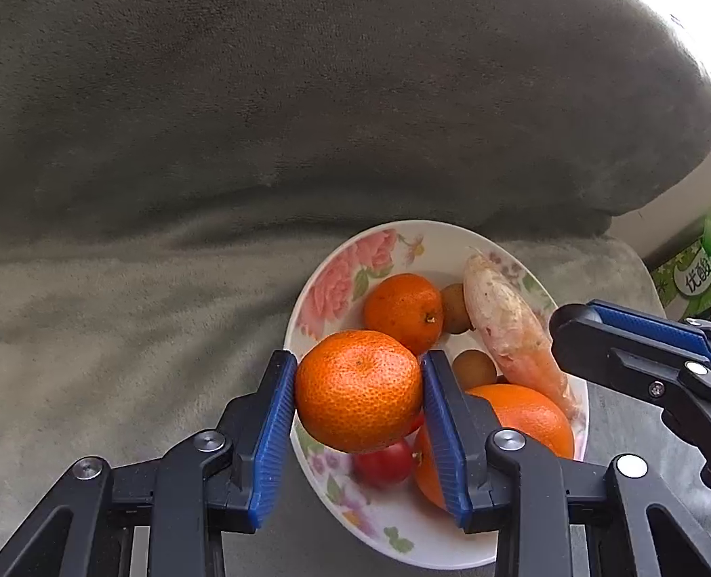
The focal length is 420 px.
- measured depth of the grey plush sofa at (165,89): 13.9 cm
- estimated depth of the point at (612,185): 29.0 cm
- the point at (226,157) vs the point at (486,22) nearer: The point at (486,22)
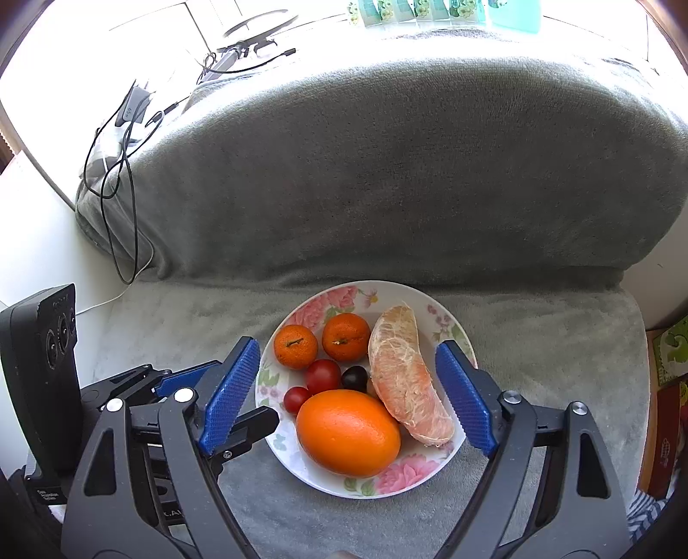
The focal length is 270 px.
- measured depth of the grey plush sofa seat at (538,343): 18.1 cm
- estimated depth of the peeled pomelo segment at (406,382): 15.6 cm
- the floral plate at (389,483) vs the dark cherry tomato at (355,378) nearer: The floral plate
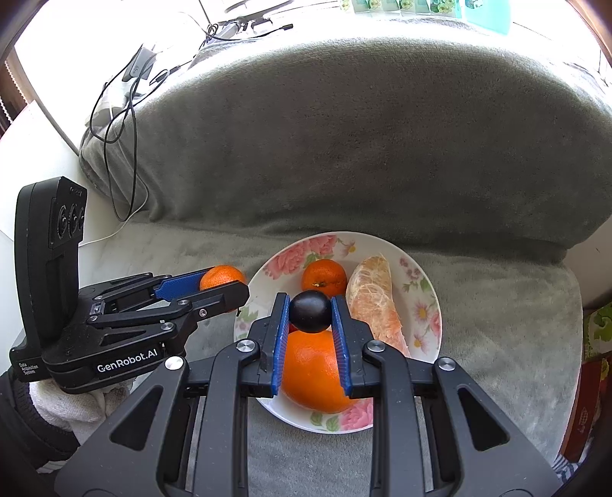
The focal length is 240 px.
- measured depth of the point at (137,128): 20.2 cm
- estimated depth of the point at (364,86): 12.4 cm
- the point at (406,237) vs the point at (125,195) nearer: The point at (406,237)
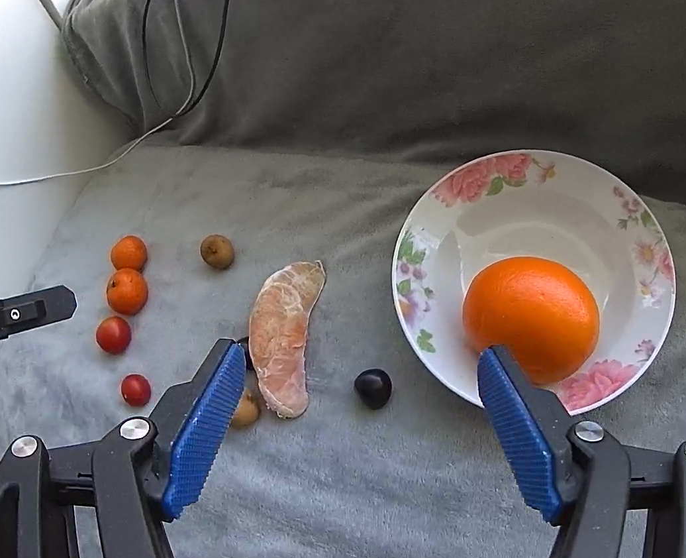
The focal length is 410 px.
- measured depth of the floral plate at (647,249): 20.5 cm
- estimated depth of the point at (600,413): 19.5 cm
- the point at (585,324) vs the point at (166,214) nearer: The point at (585,324)
